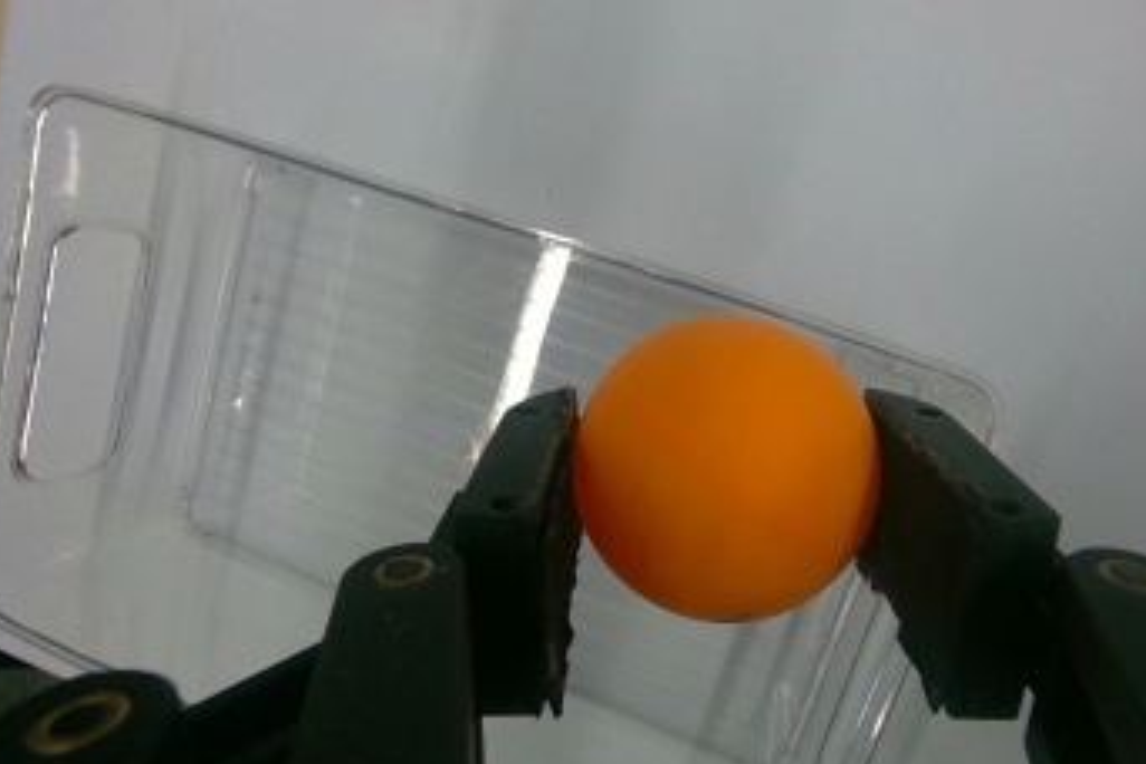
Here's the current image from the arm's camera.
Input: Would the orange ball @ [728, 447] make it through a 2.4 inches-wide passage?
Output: Yes.
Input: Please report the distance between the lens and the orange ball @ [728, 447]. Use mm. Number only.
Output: 76
